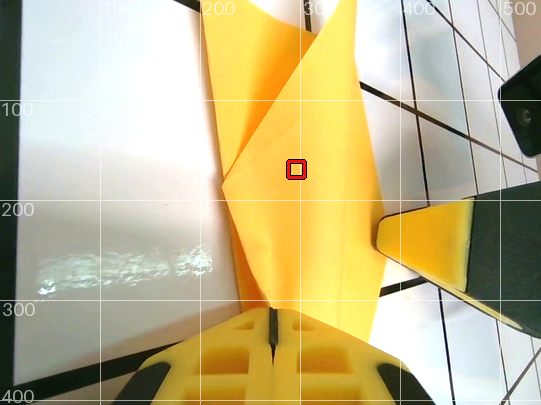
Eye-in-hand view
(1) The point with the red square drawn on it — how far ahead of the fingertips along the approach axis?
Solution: 0.031m.
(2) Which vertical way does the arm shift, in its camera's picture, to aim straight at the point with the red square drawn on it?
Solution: Up.
